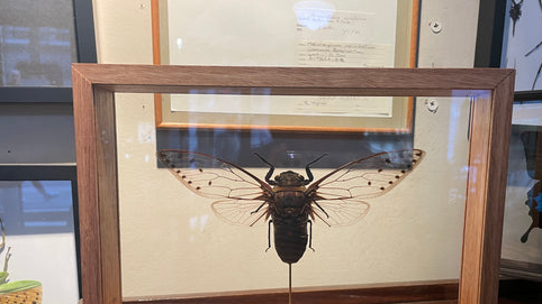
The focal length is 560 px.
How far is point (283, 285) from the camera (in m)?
0.391
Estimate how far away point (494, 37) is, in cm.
49.0
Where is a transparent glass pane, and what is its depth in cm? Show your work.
Pixel: (342, 209)
Edges: (119, 202), (463, 212)
Apparent size = √((463 - 119)² + (212 - 202)²) = 344 px
True size ≈ 23.3 cm
Distance from the camera = focal length × true size / apparent size = 560 × 23.3 / 344 = 37.9 cm
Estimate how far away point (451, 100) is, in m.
0.368
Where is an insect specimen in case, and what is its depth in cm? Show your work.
Pixel: (290, 194)
Edges: (184, 185), (416, 165)
Apparent size = √((416 - 184)² + (185 - 165)²) = 233 px
True size ≈ 15.6 cm
Distance from the camera = focal length × true size / apparent size = 560 × 15.6 / 233 = 37.5 cm
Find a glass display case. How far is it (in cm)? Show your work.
Pixel: (282, 199)
Edges: (80, 205), (502, 209)
Apparent size = √((502 - 80)² + (209 - 205)²) = 422 px
True size ≈ 28.2 cm
Distance from the camera = focal length × true size / apparent size = 560 × 28.2 / 422 = 37.4 cm
